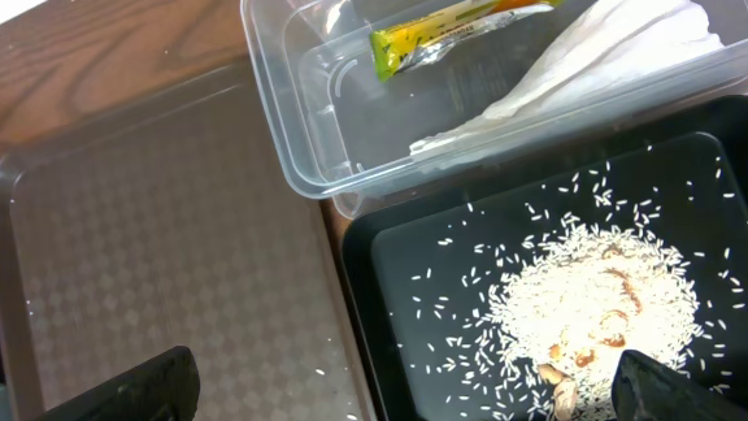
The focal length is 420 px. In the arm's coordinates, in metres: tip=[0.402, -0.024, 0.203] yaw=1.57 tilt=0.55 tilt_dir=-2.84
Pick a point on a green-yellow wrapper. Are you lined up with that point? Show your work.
Green-yellow wrapper: pixel (443, 30)
Spot straight below the gripper: (453, 308)
Gap right in the picture ≈ -0.003 m
Gap up in the picture ≈ 0.187 m
Picture right, in the arm's axes = (cos(yaw), sin(yaw)) = (cos(1.57), sin(1.57)) = (0.001, 1.000)
Picture up, in the arm's axes = (-sin(yaw), cos(yaw)) = (-1.000, 0.001)
Move = gap right × picture right + gap up × picture up = -0.003 × (0.001, 1.000) + 0.187 × (-1.000, 0.001) = (-0.187, -0.003) m
Goal = tip + move = (0.402, -0.024) + (-0.187, -0.003) = (0.215, -0.027) m
Length of the move = √((-0.187)² + (-0.003)²) = 0.187 m
Lined up (within 0.02 m)? 0.187 ≥ 0.02, so no
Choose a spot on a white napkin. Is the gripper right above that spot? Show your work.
White napkin: pixel (599, 59)
Spot straight below the gripper: (453, 308)
Gap right in the picture ≈ 0.098 m
Gap up in the picture ≈ 0.165 m
Picture right, in the arm's axes = (cos(yaw), sin(yaw)) = (cos(1.57), sin(1.57)) = (0.001, 1.000)
Picture up, in the arm's axes = (-sin(yaw), cos(yaw)) = (-1.000, 0.001)
Move = gap right × picture right + gap up × picture up = 0.098 × (0.001, 1.000) + 0.165 × (-1.000, 0.001) = (-0.165, 0.098) m
Goal = tip + move = (0.402, -0.024) + (-0.165, 0.098) = (0.237, 0.074) m
Length of the move = √((-0.165)² + 0.098²) = 0.192 m
Lined up (within 0.02 m)? 0.192 ≥ 0.02, so no
